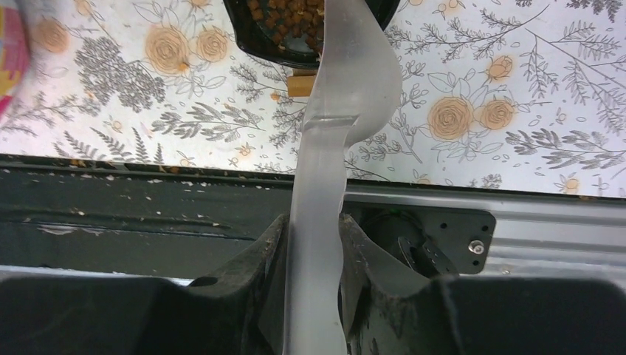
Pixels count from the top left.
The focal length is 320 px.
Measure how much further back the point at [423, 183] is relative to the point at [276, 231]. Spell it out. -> Nineteen centimetres.
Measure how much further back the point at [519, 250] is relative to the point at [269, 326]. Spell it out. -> Twenty-five centimetres.
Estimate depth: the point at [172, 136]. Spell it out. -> Thirty-one centimetres.
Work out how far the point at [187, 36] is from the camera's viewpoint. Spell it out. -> Twenty-eight centimetres.
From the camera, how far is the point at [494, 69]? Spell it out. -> Twenty-seven centimetres.
